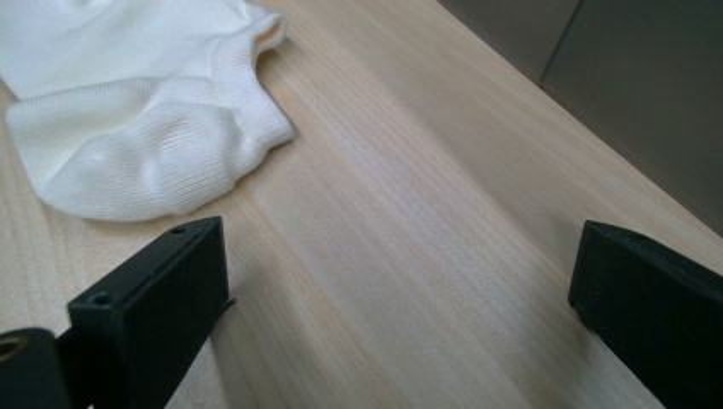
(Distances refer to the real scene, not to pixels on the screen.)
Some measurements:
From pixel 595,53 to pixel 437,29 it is 0.060 m.
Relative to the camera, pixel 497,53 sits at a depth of 0.139 m.
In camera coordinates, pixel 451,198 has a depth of 0.110 m.
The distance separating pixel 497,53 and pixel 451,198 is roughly 0.067 m.
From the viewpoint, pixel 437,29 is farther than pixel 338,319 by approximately 0.052 m.
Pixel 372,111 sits 0.126 m from the camera.
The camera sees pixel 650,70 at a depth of 0.097 m.
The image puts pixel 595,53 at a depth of 0.107 m.
